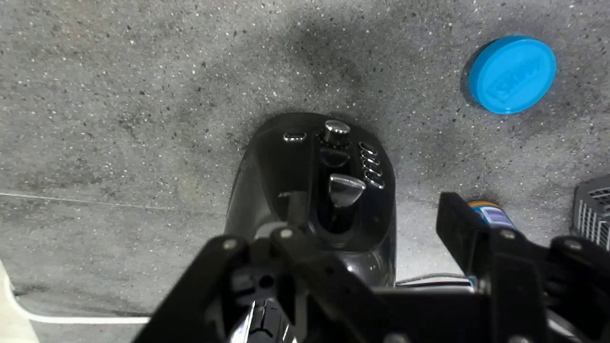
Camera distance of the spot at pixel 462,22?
about 0.319 m
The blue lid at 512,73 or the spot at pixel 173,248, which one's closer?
the blue lid at 512,73
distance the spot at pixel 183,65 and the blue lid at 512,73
about 0.311 m
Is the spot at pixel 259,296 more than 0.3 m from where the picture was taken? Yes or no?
no
